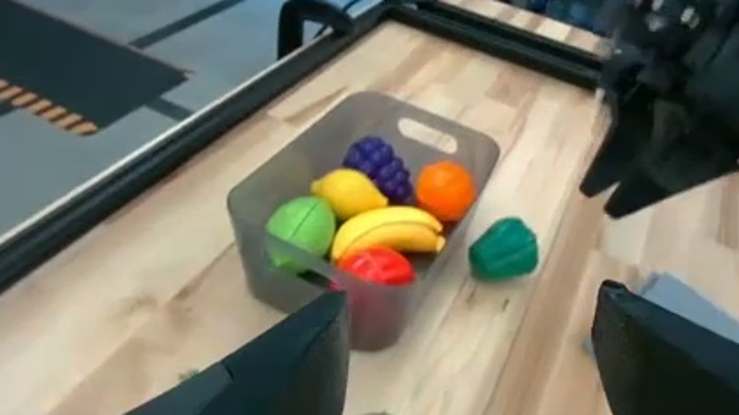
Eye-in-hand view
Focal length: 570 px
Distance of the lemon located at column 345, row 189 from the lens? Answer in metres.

0.459 metres.

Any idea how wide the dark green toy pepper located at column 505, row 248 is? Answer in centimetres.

5.4 centimetres.

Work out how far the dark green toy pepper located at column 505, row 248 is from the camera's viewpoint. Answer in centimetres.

44.3 centimetres.

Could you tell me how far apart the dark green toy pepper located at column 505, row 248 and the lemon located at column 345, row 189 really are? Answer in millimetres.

136 millimetres.

